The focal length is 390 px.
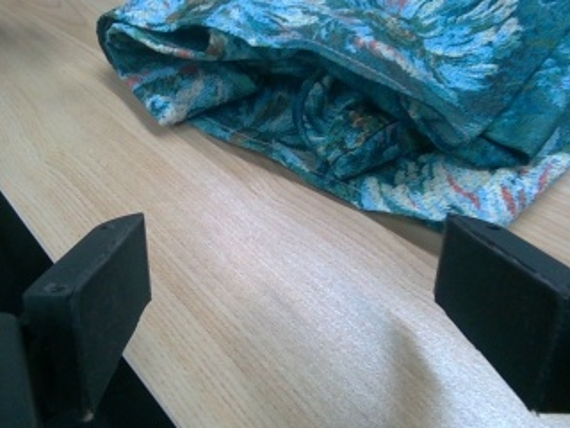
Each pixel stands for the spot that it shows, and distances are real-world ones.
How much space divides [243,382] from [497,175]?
12.1cm

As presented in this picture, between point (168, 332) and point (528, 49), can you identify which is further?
point (528, 49)

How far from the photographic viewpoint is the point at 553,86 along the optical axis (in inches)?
6.17

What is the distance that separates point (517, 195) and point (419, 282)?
0.054m

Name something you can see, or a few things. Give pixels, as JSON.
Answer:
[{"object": "cloth", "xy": [382, 88]}]

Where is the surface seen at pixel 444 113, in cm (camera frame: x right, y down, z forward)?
(5.9, -3.8, 14.9)

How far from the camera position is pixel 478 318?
0.273ft

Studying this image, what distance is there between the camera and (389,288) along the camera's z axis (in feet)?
0.429

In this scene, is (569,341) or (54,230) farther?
(54,230)

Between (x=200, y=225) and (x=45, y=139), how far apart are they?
0.326 ft

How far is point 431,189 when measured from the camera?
15.0 cm

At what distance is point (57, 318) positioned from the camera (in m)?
0.056

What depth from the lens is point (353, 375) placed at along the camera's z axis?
4.56 inches

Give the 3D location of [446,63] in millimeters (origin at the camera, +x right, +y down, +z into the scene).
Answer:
(70, -66, 173)

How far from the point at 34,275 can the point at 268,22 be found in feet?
0.429

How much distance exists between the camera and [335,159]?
0.489ft

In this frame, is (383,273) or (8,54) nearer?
(383,273)

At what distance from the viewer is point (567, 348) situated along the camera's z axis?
0.065 metres
